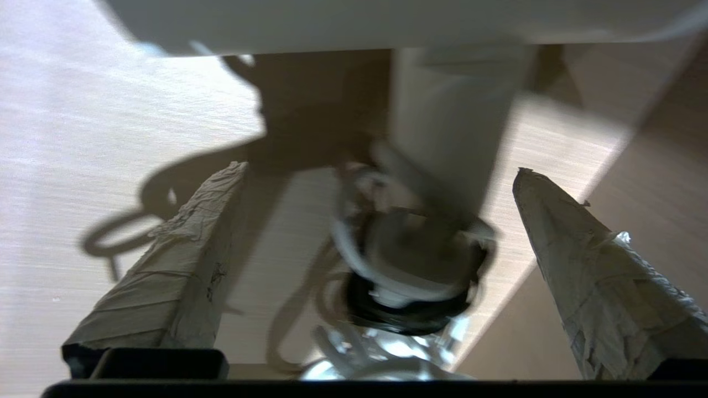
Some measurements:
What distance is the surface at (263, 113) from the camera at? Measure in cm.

Roughly 11.6 cm from the viewpoint.

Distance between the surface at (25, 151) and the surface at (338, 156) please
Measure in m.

They're about 0.094 m apart.

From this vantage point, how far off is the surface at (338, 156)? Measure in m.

The depth is 0.124 m.

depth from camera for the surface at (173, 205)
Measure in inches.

About 5.0 in from the camera.

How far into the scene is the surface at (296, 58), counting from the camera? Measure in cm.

10.8 cm or so.

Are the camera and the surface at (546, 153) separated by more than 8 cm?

yep

